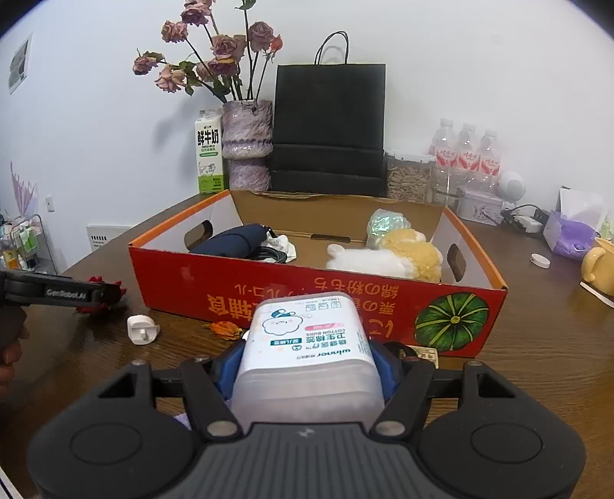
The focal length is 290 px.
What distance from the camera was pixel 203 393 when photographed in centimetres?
7.0

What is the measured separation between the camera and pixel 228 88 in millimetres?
550

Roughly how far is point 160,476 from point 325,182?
63.1 cm

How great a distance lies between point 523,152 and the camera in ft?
1.770

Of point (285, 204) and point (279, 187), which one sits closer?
point (285, 204)

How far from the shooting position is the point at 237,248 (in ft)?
0.944

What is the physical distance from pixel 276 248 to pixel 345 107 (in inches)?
15.42

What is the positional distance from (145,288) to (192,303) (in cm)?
5.6

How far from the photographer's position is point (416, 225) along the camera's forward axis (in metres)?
0.381

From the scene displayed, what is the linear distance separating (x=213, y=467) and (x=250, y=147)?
2.201ft

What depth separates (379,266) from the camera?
9.96 inches

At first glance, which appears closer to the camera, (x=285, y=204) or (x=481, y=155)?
(x=285, y=204)

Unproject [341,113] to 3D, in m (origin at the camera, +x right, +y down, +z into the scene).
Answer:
(0.072, -0.351, 0.539)

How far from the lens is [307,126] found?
1.871 feet

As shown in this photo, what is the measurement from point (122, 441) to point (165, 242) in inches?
10.44

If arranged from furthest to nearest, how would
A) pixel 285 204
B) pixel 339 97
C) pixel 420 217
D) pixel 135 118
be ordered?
1. pixel 135 118
2. pixel 339 97
3. pixel 285 204
4. pixel 420 217

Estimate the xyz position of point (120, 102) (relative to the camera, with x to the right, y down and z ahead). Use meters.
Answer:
(-0.672, -0.628, 0.713)

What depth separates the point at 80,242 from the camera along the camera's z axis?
1.091 meters

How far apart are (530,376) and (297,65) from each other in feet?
2.245

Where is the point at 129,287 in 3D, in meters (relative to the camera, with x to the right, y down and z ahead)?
(-0.217, 0.013, 0.300)

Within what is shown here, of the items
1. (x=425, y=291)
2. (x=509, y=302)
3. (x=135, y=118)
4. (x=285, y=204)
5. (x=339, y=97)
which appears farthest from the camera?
(x=135, y=118)

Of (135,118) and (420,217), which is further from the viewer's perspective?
(135,118)

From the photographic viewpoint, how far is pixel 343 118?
543 mm
